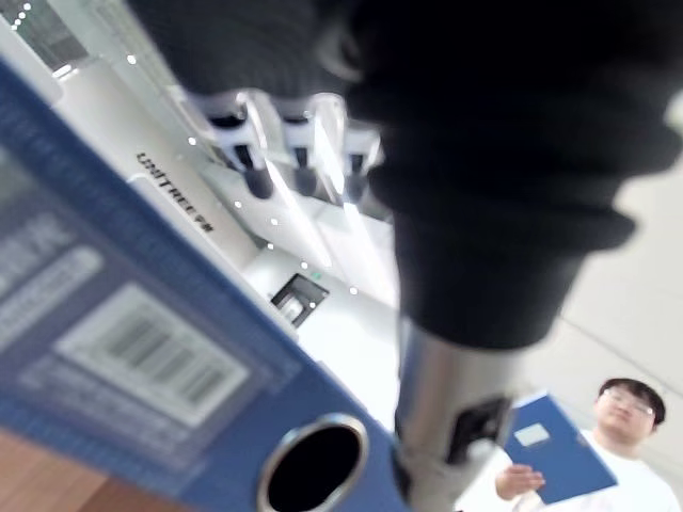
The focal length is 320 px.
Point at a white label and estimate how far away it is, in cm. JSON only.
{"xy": [131, 341], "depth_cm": 6.0}
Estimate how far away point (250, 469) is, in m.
0.060
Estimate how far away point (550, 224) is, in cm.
4.7
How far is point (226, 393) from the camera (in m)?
0.063
